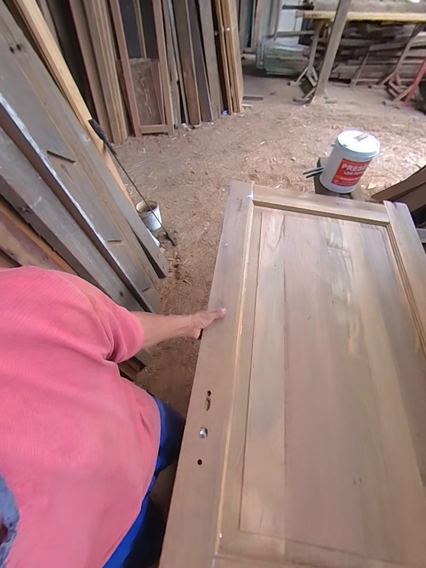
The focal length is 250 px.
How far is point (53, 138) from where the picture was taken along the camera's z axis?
80.2 cm

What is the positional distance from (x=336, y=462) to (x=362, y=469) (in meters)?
0.061

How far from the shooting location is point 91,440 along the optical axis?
10.41 inches

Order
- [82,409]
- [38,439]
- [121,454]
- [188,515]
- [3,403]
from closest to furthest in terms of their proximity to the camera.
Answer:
1. [3,403]
2. [38,439]
3. [82,409]
4. [121,454]
5. [188,515]

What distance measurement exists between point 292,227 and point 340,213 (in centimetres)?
24.8

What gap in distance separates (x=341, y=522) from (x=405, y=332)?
56.6 centimetres

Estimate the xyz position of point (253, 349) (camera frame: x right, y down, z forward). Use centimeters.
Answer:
(12.3, 19.8, 74.9)

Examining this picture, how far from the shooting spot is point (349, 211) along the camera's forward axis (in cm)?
109.2

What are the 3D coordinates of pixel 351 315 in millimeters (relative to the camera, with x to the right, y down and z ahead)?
(454, 103, 815)

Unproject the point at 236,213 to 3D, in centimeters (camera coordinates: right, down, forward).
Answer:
(9.9, -29.8, 104.8)

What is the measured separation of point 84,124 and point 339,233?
1151mm

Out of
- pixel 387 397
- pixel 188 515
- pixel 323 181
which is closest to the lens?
pixel 188 515

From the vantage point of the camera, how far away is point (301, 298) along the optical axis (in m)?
0.841

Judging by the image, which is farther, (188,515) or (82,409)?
(188,515)

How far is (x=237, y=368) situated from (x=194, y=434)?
0.657 ft

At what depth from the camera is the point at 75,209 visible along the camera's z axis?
0.944m

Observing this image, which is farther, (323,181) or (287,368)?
(323,181)

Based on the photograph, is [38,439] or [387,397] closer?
[38,439]

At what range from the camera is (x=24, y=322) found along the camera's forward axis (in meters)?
0.198

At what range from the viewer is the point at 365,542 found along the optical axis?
0.535 metres

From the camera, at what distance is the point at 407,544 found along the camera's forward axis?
53.6 centimetres

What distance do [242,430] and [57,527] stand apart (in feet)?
1.585

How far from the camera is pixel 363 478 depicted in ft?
1.934
